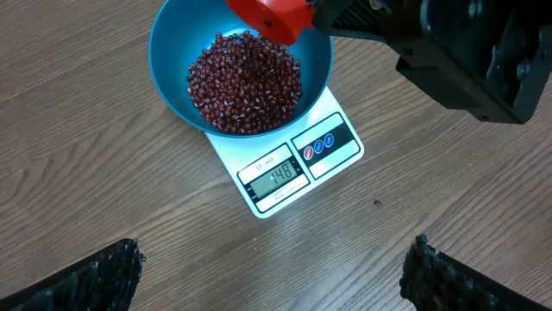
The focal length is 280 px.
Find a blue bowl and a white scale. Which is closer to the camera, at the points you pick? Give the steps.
Blue bowl: pixel (191, 20), depth: about 28.9 cm
White scale: pixel (280, 163), depth: about 32.2 cm
Compare the depths: 28.9 < 32.2
Closer to the camera: blue bowl
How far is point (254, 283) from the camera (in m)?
0.32
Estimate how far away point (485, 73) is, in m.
0.09
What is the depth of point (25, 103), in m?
0.34
